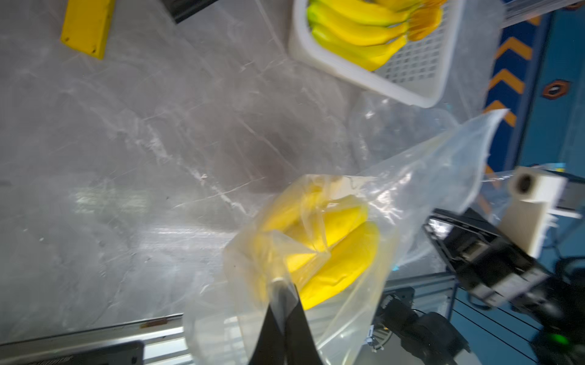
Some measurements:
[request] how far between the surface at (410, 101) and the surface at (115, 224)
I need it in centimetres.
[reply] about 41.9 centimetres
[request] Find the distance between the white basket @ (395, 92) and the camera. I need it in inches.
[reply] about 10.8 inches
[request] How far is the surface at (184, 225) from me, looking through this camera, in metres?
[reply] about 0.288 metres
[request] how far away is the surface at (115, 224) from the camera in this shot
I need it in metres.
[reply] about 0.255 metres
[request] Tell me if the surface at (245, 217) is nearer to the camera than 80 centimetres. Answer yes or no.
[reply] yes
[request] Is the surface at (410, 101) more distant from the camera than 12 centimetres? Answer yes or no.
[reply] yes
